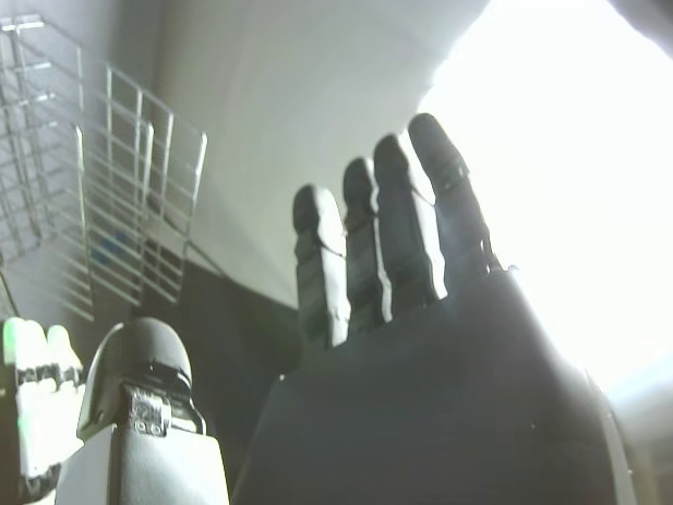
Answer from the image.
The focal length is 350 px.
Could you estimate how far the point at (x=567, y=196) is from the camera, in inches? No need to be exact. 14 inches
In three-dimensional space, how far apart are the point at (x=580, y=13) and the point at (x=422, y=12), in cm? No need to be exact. 12 centimetres
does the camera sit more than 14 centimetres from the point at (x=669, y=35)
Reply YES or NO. YES
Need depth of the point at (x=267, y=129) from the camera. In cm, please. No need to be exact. 38 centimetres
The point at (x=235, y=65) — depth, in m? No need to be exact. 0.36 metres
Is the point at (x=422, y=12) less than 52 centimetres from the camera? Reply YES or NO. YES
